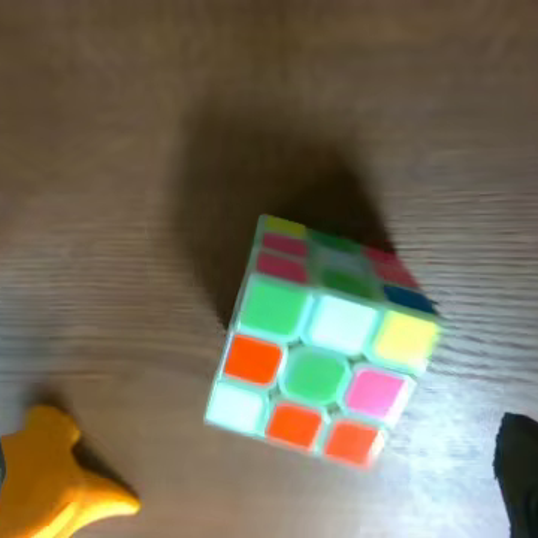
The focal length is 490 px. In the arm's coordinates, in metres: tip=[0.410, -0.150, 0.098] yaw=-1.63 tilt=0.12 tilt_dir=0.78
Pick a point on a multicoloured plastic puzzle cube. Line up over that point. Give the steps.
Multicoloured plastic puzzle cube: at (335, 328)
Where the gripper would land: (251, 333)
Gap right in the picture ≈ 0.024 m
Gap up in the picture ≈ 0.002 m
Picture right, in the arm's axes = (cos(yaw), sin(yaw)) = (cos(-1.63), sin(-1.63)) = (-0.059, -0.998)
Picture up, in the arm's axes = (-sin(yaw), cos(yaw)) = (0.998, -0.059)
Move = gap right × picture right + gap up × picture up = 0.024 × (-0.059, -0.998) + 0.002 × (0.998, -0.059) = (0.001, -0.024) m
Goal = tip + move = (0.410, -0.150) + (0.001, -0.024) = (0.411, -0.174) m
Length of the move = √(0.001² + (-0.024)²) = 0.024 m
Lined up to begin with (within 0.02 m)? 0.024 ≥ 0.02, so no
